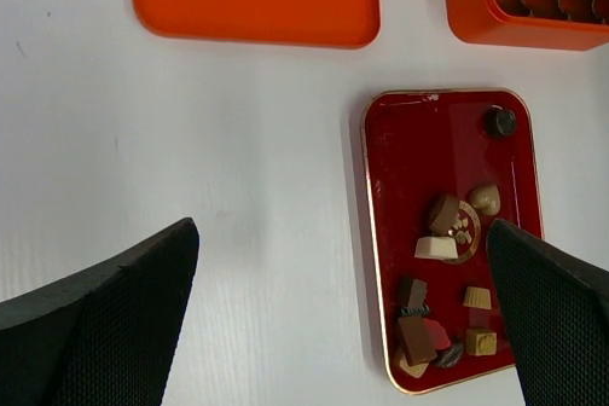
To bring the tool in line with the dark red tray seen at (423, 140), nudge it right.
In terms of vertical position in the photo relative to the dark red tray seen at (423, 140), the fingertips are further down.
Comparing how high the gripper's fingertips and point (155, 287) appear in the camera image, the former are higher.
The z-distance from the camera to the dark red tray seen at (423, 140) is 40.2 cm.
